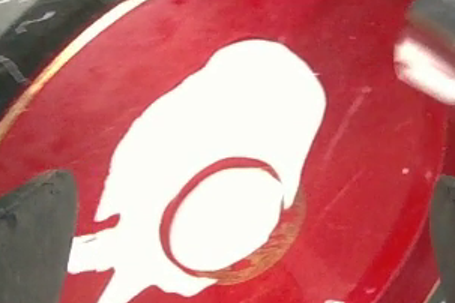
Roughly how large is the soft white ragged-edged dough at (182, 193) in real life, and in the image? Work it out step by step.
Real span ≈ 14.0 cm
Endpoints: (85, 271), (320, 84)
Span in the image = sqrt((320 - 85)^2 + (271 - 84)^2) = 300 px
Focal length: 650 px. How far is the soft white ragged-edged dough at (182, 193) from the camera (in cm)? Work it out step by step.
Depth = focal length * real span / span in the image = 650 * 14.0 / 300 = 30.3 cm
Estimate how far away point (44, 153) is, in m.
0.258
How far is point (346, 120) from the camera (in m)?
0.342
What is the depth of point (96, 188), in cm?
27.9
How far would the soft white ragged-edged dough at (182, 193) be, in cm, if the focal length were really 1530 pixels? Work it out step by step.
Depth = focal length * real span / span in the image = 1530 * 14.0 / 300 = 71.4 cm
